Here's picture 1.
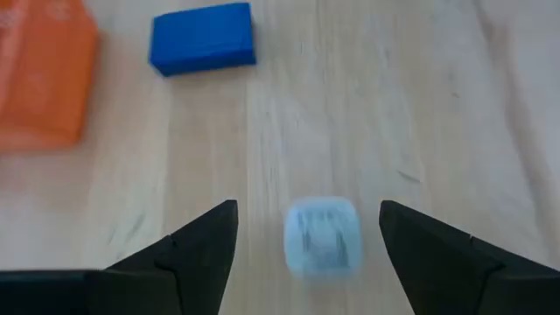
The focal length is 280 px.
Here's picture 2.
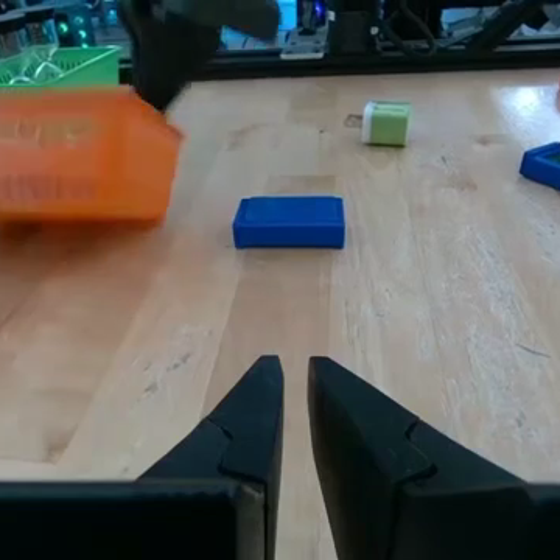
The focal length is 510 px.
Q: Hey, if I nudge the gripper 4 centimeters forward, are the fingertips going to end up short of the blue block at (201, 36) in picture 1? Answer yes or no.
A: yes
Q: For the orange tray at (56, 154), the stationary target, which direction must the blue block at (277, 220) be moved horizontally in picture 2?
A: left
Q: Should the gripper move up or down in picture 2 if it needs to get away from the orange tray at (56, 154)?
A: down
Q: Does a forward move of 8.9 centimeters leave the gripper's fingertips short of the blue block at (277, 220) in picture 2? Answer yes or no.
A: yes
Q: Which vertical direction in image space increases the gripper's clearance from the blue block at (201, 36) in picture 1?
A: down
